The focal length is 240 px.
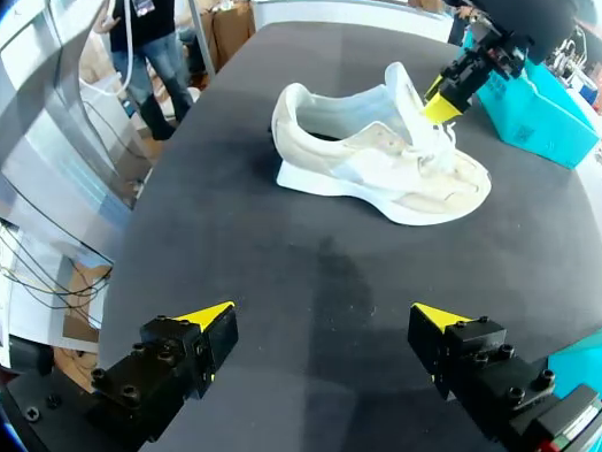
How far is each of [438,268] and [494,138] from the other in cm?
33.3

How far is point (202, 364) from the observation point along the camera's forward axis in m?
0.073

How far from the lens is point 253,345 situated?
0.758 feet

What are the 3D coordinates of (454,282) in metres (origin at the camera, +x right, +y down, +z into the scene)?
(0.182, 0.069, 0.242)

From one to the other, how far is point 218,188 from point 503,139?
540mm

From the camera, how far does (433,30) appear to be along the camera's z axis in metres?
0.881

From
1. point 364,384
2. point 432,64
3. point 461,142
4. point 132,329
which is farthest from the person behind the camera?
point 432,64

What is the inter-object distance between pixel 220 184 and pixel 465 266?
346 millimetres

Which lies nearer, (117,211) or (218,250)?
(218,250)

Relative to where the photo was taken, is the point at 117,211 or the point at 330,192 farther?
the point at 117,211

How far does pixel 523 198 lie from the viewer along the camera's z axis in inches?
11.15

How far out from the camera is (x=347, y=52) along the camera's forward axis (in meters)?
0.500

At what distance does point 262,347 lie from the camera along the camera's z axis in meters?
0.230

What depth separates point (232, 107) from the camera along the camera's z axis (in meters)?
0.405

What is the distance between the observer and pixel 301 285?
0.844ft

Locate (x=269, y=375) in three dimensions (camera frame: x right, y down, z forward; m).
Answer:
(-0.036, 0.155, 0.216)

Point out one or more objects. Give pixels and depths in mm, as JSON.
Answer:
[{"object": "shoe", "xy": [376, 161], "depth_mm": 229}]

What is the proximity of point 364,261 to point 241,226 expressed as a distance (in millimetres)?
153
